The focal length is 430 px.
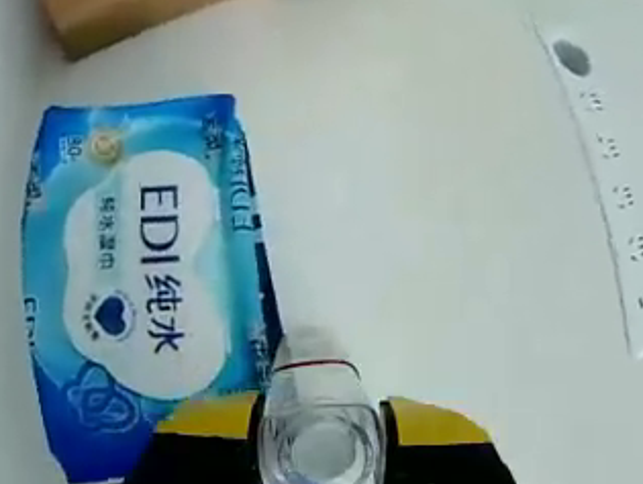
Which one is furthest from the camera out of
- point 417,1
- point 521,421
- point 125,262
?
point 417,1

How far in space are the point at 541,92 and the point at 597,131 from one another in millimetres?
60

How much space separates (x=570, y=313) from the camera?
25.1cm

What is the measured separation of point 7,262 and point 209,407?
17.9 cm

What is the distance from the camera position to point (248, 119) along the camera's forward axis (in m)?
0.239

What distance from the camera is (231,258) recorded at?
0.602 ft

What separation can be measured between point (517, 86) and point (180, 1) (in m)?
0.246

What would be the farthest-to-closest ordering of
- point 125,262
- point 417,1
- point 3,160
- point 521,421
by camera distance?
point 417,1, point 521,421, point 3,160, point 125,262

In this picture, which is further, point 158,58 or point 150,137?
point 158,58

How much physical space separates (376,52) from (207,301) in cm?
19.5

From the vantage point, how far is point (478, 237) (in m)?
0.249

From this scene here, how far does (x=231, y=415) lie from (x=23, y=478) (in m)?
0.189

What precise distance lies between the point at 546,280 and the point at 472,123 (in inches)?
4.52

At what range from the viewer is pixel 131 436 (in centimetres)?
15.7

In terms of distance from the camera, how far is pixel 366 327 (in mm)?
226

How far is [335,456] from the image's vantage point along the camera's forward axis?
0.289 ft

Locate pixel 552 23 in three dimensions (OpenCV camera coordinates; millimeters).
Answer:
(210, -191, 312)

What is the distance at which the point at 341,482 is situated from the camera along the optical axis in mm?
88

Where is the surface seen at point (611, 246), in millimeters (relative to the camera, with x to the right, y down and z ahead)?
(215, 9, 269)

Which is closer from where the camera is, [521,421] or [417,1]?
[521,421]

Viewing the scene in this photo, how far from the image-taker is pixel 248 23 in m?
0.254

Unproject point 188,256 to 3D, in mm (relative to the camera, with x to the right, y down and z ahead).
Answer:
(-57, 7, 179)

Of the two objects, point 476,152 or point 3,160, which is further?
point 476,152
